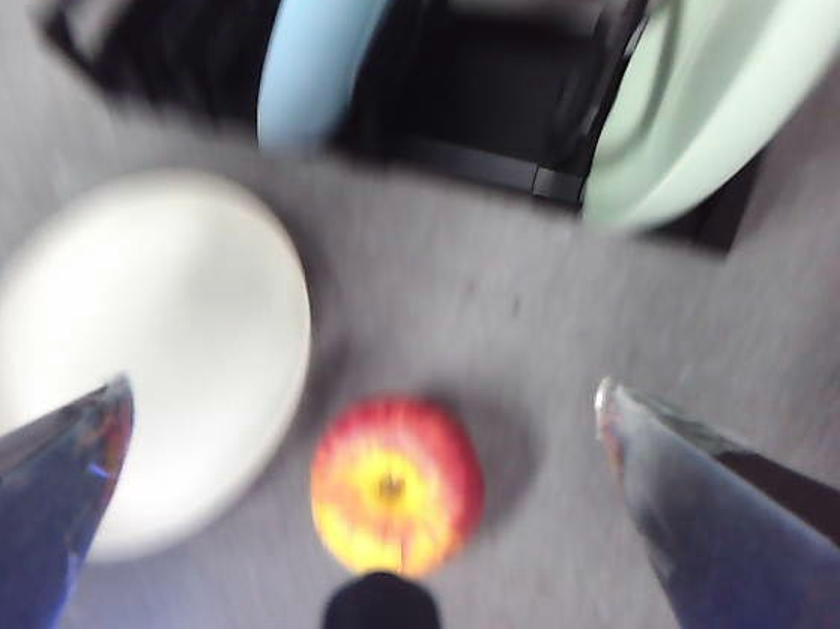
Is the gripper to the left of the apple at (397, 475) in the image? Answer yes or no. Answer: Yes
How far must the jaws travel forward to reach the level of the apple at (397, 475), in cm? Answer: 9.7 centimetres
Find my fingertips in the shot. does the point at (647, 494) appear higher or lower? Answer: Lower
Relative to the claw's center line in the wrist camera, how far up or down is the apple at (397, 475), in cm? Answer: Down: 9.5 centimetres
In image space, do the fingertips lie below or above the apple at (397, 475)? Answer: Above
